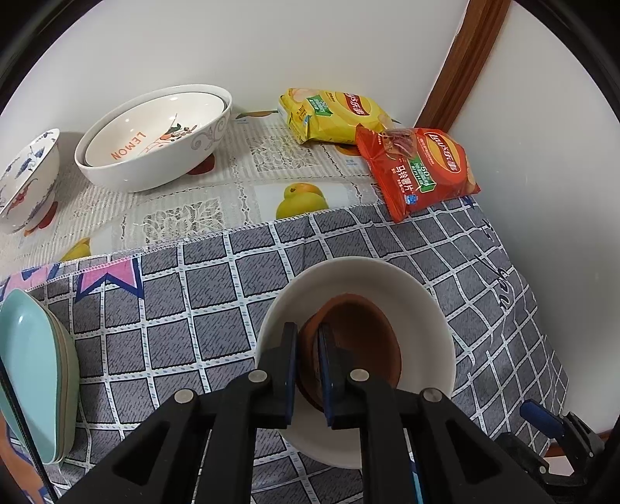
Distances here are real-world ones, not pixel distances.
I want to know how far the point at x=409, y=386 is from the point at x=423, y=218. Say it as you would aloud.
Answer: Twenty centimetres
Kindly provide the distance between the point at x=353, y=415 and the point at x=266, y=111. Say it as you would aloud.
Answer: Forty-one centimetres
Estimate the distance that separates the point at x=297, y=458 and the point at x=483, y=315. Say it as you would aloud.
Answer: Twenty-two centimetres
